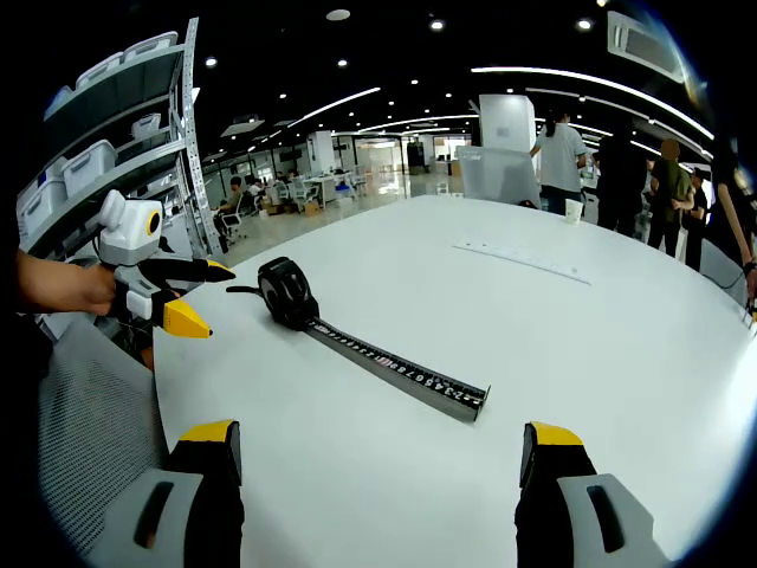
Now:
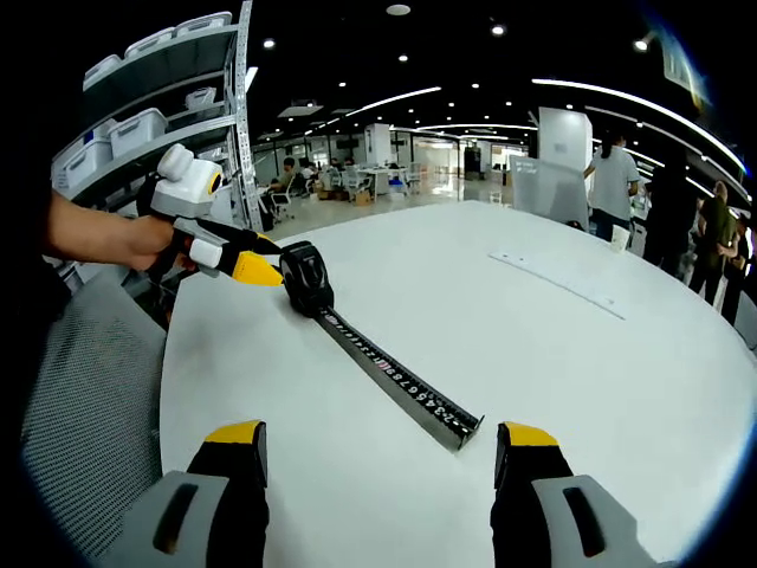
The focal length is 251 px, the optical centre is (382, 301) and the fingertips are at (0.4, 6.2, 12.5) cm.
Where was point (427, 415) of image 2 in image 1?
[438, 397]
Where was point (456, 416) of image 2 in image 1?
[465, 392]
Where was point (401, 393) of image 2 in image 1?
[410, 383]
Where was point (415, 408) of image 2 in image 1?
[426, 394]
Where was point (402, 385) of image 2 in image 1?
[409, 375]
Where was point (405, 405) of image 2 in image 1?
[415, 393]
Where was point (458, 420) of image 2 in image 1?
[468, 395]
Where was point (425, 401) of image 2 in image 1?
[433, 386]
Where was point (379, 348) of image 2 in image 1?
[376, 347]
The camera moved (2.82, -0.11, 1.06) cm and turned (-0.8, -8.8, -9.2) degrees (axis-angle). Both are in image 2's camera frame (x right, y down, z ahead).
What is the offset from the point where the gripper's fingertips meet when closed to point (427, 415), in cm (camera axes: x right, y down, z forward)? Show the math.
In image 1: (438, 397)
Lens distortion: small
Without the rotation = (438, 397) rotated by (0.8, 8.8, 9.2) degrees = (463, 408)
Shift in x = 463 − 427 = 36 px
Pixels from centre = 463 − 382 = 81 px
Depth = (focal length × move right − pixels from centre × move ahead) ÷ shift = (251 × 2.82 − 81 × 1.06) ÷ 36 = (707.82 − 85.86) ÷ 36 = 621.96 ÷ 36 = 17.3 cm
Right of the camera ≈ 3.4 cm
Down from the camera ≈ 8.6 cm
From the fingertips = (right, down, depth) − fingertips = (3.4, 8.6, 17.3) − (0.4, 6.2, 12.5) = (3.0, 2.4, 4.8) cm
Between the fingers? no
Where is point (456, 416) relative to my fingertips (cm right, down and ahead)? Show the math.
In image 1: (465, 392)
Lens distortion: large, but it has little effect on this depth
Without the rotation = (465, 392) rotated by (0.8, 8.8, 9.2) degrees = (493, 409)
Shift in x = 493 − 456 = 37 px
Pixels from centre = 493 − 382 = 111 px
Depth = (focal length × move right − pixels from centre × move ahead) ÷ shift = (251 × 2.82 − 111 × 1.06) ÷ 37 = (707.82 − 117.66) ÷ 37 = 590.16 ÷ 37 = 16.0 cm
Right of the camera ≈ 5.3 cm
Down from the camera ≈ 8.2 cm
From the fingertips = (right, down, depth) − fingertips = (5.3, 8.2, 16.0) − (0.4, 6.2, 12.5) = (4.9, 2.0, 3.5) cm
Between the fingers? no
